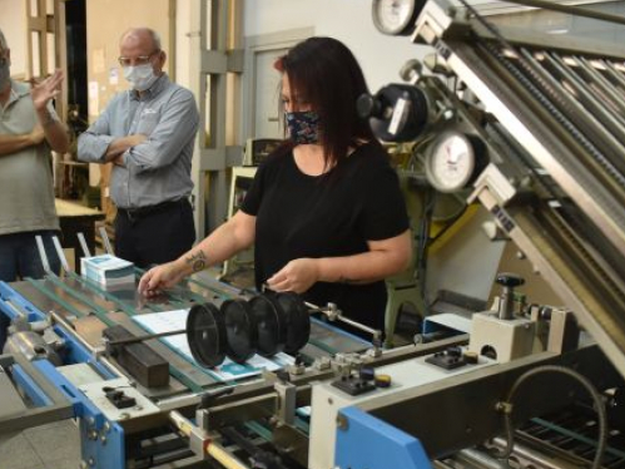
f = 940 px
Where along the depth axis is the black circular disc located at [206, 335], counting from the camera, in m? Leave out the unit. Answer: 2.315
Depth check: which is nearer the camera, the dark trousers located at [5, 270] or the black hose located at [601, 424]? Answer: black hose
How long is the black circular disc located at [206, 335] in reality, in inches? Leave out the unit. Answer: 6.2
